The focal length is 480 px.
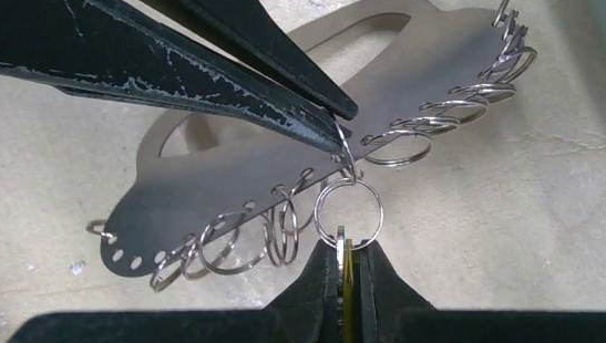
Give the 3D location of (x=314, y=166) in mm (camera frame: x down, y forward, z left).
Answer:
(-2, 153, -4)

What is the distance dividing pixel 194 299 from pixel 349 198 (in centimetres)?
8.0

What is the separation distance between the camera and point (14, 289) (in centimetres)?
23.0

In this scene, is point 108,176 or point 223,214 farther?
point 108,176

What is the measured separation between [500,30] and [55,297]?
21.3 cm

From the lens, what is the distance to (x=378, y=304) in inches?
3.39

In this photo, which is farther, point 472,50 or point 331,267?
point 472,50

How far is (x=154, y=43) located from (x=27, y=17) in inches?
0.77

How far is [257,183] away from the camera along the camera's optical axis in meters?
0.157

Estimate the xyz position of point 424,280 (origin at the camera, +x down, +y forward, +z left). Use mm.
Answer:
(45, 196, -50)

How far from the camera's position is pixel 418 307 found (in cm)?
8.5

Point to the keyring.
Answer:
(269, 238)

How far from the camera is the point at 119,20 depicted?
81mm

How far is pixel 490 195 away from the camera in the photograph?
0.189 meters

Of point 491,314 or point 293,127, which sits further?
point 293,127

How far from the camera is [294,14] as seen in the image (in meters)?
0.199

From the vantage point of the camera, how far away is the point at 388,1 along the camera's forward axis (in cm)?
19.1

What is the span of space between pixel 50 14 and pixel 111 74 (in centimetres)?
1.3
